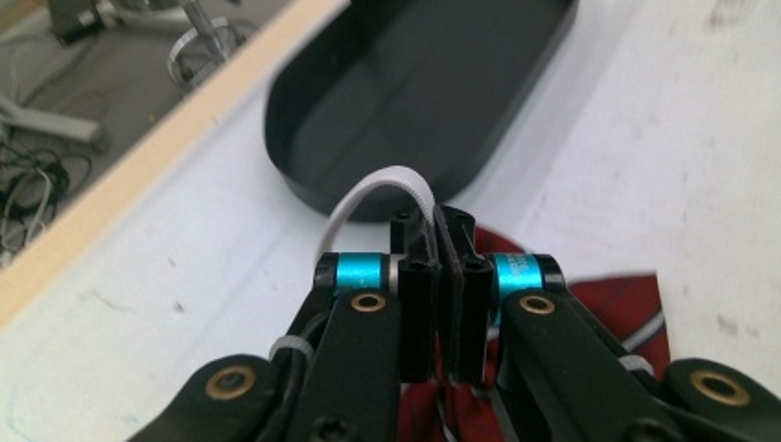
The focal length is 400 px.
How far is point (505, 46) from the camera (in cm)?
30.2
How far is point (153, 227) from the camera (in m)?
0.267
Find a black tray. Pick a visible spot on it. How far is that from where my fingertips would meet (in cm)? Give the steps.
Where the fingertips would meet: pixel (424, 247), depth ~ 11.4 cm
Black tray: pixel (402, 89), depth ~ 29.6 cm
Ahead = object depth - fingertip depth = 29.6 - 11.4 = 18.2 cm
Right of the fingertips ~ -0.1 cm
Down from the fingertips ~ -10.5 cm
Straight-line distance = sqrt(ahead**2 + right**2 + down**2) = sqrt(18.2**2 + (-0.1)**2 + (-10.5)**2) = 21.0 cm
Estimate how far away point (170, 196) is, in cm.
27.8
